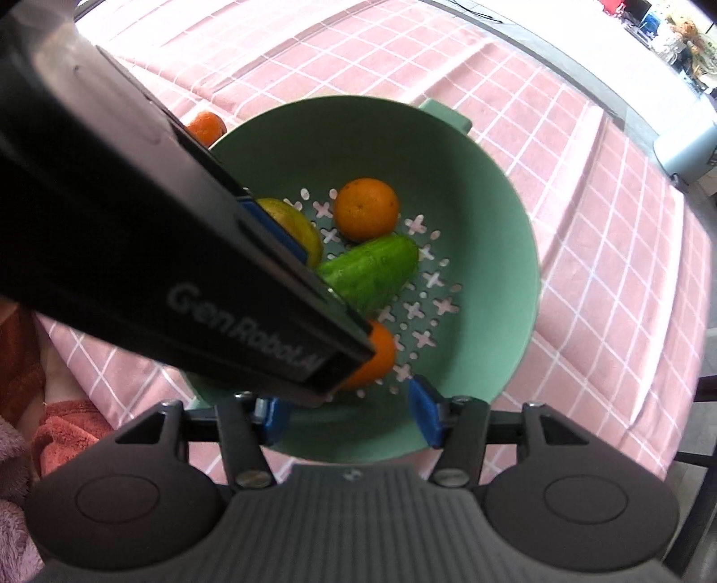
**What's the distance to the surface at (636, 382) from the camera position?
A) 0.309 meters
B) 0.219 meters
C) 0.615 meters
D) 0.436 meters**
B

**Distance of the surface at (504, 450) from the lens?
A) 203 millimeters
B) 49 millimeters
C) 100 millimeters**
A

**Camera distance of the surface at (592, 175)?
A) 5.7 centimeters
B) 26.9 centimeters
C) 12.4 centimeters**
B

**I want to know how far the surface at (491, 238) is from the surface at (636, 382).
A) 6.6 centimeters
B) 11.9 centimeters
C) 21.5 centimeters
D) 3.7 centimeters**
C

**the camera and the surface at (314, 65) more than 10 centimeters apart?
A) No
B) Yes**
B

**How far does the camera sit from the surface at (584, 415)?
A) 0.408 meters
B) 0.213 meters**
B

